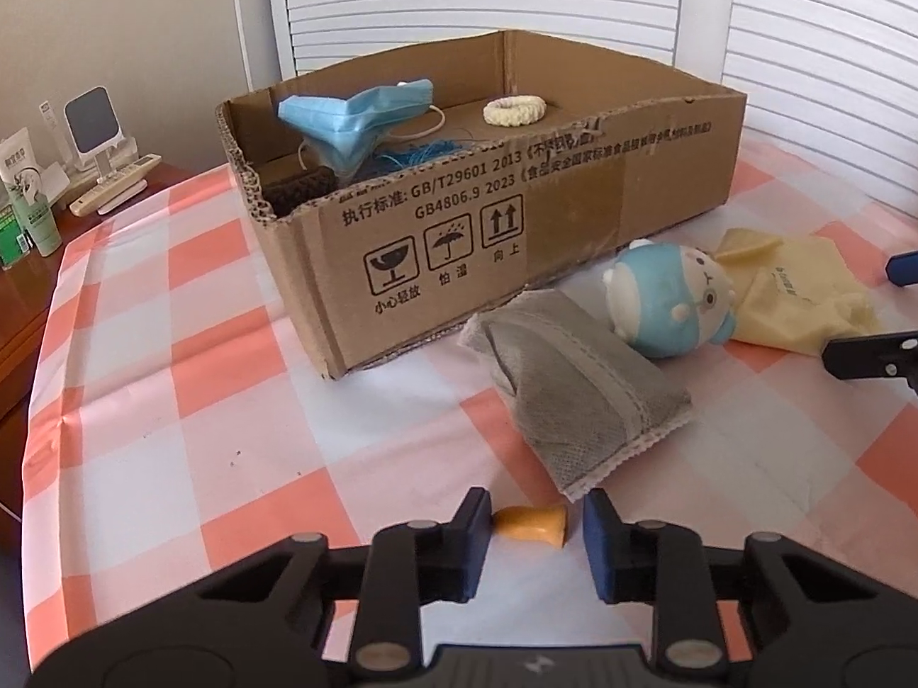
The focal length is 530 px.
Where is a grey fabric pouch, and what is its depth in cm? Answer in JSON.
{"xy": [589, 403], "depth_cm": 17.1}
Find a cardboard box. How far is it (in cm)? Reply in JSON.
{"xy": [376, 266], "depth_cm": 18.1}
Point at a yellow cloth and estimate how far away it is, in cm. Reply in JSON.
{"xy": [798, 297], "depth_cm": 23.5}
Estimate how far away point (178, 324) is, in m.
0.231
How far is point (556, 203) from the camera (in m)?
0.216
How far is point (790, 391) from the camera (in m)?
0.203
